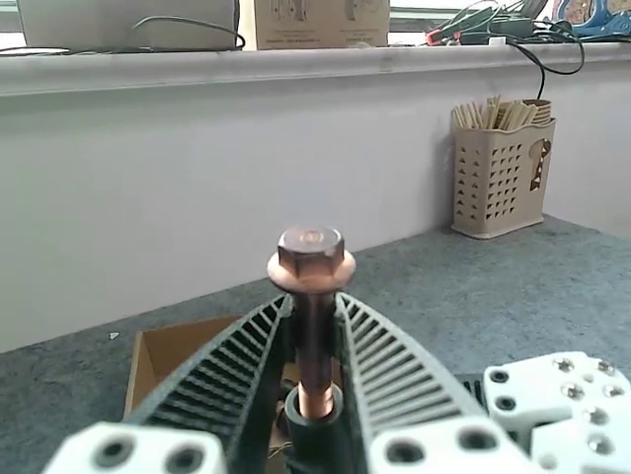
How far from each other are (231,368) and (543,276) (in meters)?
0.526

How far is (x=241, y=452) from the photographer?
0.084 m

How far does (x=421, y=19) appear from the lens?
39.95 inches

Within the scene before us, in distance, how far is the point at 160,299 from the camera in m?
0.496

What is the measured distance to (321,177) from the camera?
0.549 m

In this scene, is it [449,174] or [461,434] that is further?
[449,174]

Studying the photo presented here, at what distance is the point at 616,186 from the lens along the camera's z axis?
2.781 feet

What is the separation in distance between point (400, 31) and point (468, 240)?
57.9cm

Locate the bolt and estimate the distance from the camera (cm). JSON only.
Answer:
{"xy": [310, 259], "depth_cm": 10.2}

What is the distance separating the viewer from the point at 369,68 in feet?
1.688

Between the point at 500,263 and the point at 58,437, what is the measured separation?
1.659ft

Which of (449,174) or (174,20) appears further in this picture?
(449,174)

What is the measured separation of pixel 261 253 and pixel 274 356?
1.420 feet

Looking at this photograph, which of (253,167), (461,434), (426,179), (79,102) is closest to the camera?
(461,434)

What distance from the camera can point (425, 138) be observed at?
615 mm

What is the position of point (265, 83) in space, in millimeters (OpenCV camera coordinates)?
(-54, -164, 476)

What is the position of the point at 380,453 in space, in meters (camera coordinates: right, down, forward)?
(0.011, 0.035, 0.073)

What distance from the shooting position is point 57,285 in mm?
438
